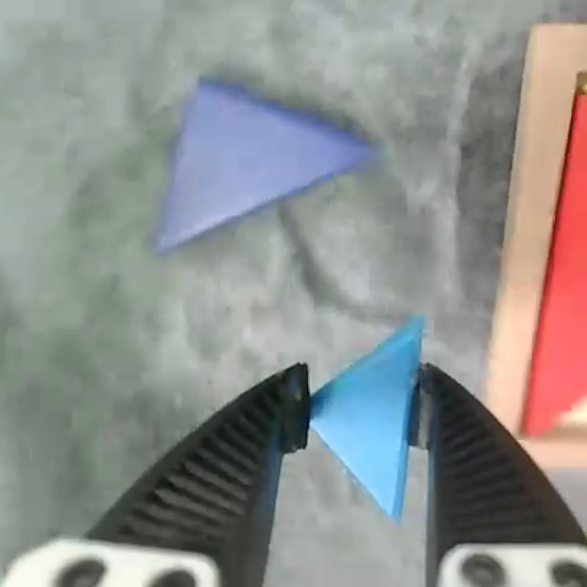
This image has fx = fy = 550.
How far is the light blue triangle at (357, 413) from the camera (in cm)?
12.4
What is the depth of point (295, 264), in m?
0.156
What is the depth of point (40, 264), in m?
0.159
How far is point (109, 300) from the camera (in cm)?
16.3
